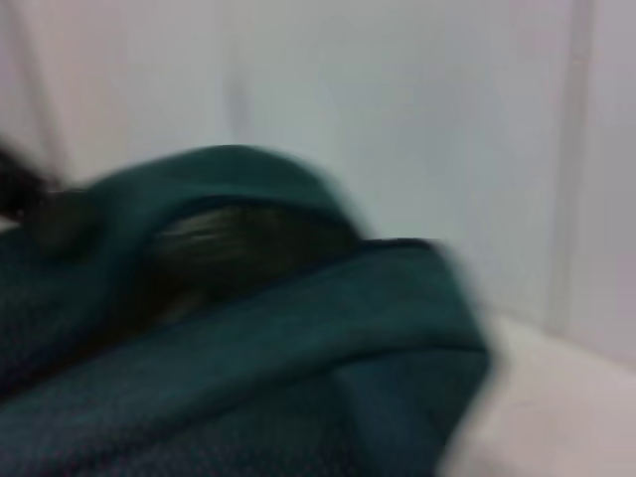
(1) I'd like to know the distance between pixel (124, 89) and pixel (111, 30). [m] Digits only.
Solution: 0.085
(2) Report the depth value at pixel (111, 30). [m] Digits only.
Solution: 0.856
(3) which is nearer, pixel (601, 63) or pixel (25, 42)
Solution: pixel (601, 63)
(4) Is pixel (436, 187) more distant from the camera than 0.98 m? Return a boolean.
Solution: False
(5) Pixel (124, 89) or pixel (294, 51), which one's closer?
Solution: pixel (294, 51)
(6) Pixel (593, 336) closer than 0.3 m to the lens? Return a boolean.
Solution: False
